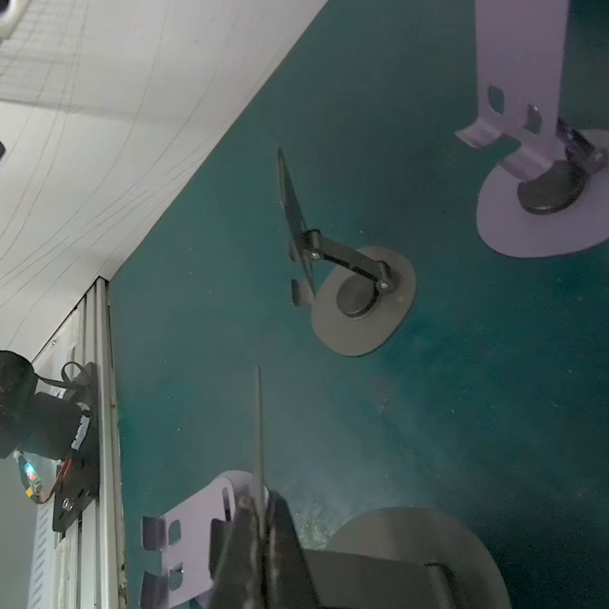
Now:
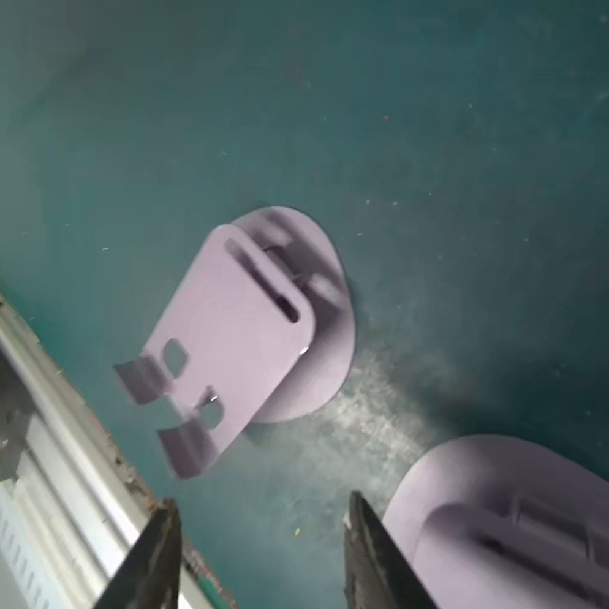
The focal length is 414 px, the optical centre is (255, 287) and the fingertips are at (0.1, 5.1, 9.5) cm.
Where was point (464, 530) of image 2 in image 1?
out of view
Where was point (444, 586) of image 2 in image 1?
out of view
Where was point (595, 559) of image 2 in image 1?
out of view
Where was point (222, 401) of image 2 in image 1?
[183, 577]
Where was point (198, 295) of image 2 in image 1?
[200, 506]
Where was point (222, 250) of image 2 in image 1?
[220, 491]
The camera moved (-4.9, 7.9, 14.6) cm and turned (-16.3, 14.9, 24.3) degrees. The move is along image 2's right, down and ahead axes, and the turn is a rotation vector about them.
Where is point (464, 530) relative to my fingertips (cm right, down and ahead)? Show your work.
Same point in image 1: out of view, so can't triangulate
Depth by eye ≈ 11.3 cm
Right of the camera ≈ 5.7 cm
Down from the camera ≈ 6.2 cm
From the fingertips = (right, down, depth) − fingertips = (5.7, 6.2, 11.3) − (0.1, 5.1, 9.5) = (5.6, 1.1, 1.8) cm
Would the fingertips close on that exact spot? no
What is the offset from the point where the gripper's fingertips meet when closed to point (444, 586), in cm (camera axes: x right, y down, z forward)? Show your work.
Same point in image 1: out of view, so can't triangulate
Depth by eye ≈ 11.6 cm
Right of the camera ≈ 5.3 cm
Down from the camera ≈ 7.8 cm
From the fingertips = (right, down, depth) − fingertips = (5.3, 7.8, 11.6) − (0.1, 5.1, 9.5) = (5.2, 2.7, 2.1) cm
Would the fingertips close on that exact spot? no
